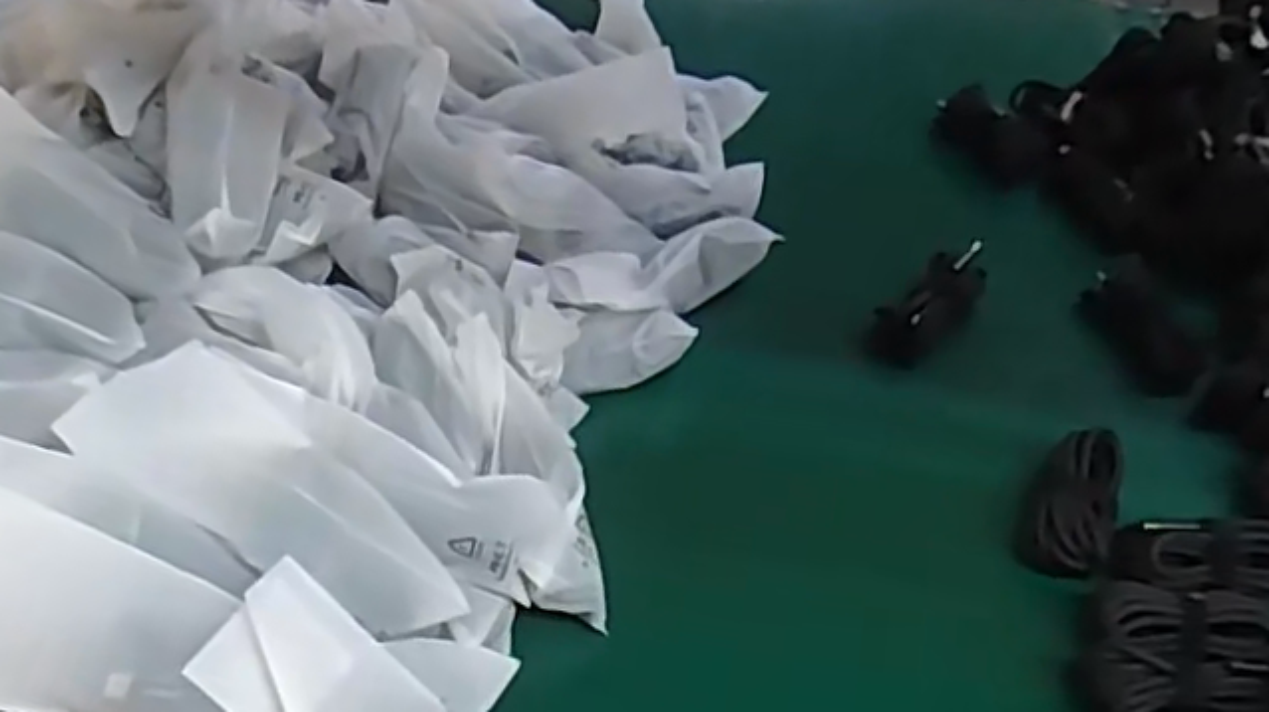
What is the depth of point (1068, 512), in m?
0.52
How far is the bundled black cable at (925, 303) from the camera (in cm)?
62.5
